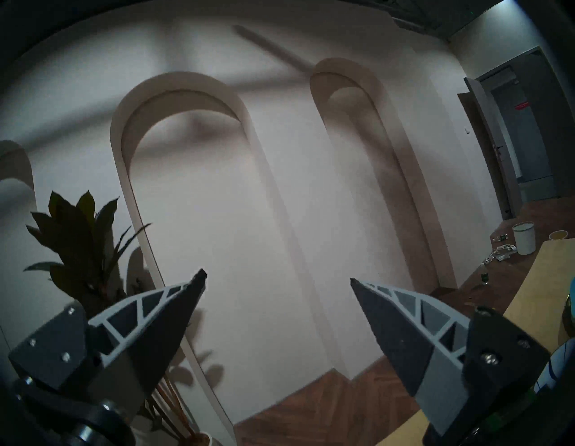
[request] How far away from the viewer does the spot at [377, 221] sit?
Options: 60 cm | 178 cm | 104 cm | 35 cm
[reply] 178 cm
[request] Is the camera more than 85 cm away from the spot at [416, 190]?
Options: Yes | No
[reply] Yes
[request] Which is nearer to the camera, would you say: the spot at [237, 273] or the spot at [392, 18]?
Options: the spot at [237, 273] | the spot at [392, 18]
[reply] the spot at [237, 273]
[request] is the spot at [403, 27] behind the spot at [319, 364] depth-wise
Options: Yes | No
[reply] Yes
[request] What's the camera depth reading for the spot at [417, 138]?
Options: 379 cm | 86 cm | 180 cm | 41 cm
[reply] 180 cm
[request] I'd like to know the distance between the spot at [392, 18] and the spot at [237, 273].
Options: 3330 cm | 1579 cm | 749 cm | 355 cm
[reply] 355 cm
